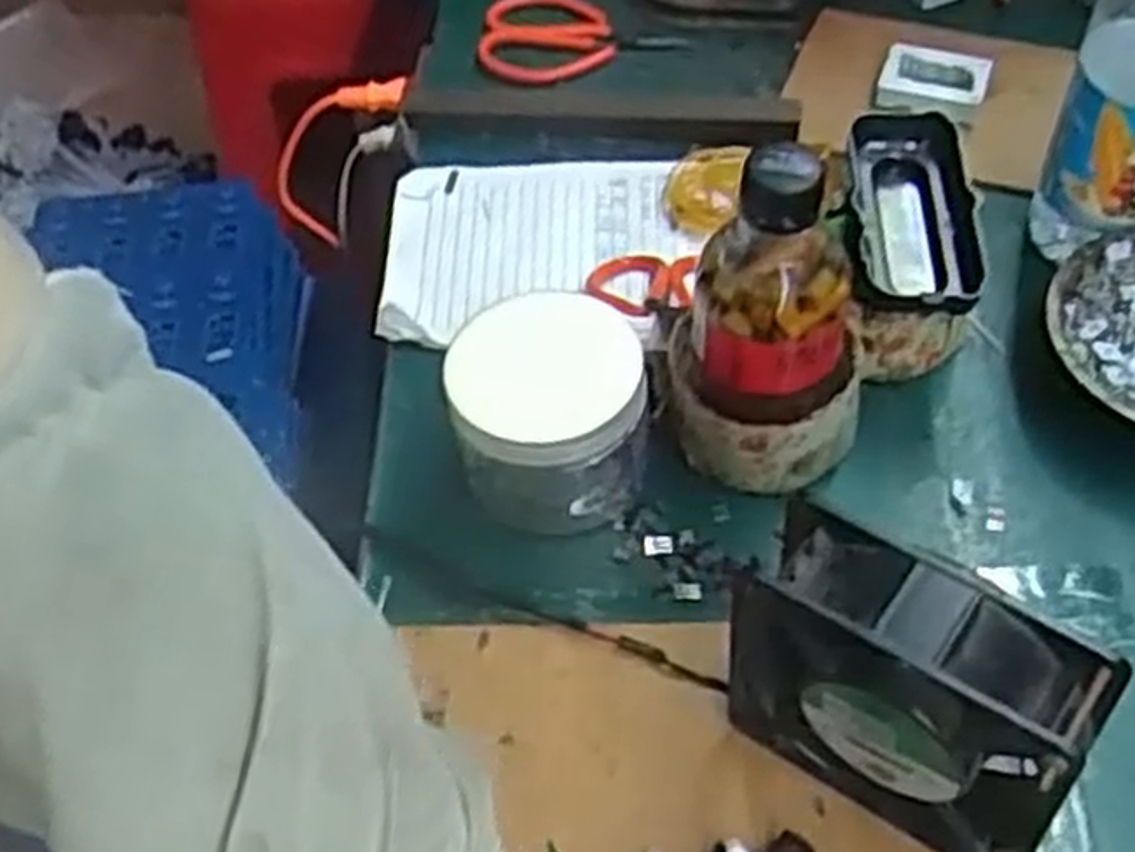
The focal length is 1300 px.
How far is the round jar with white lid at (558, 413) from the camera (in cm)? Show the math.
Edge pixels: (545, 291), (545, 536)
Real size ≈ 10.5 cm
Size in pixels = 536 - 291 = 245 px
Distance from the camera = focal length * real size / size in pixels = 1300 * 10.5 / 245 = 55.7 cm
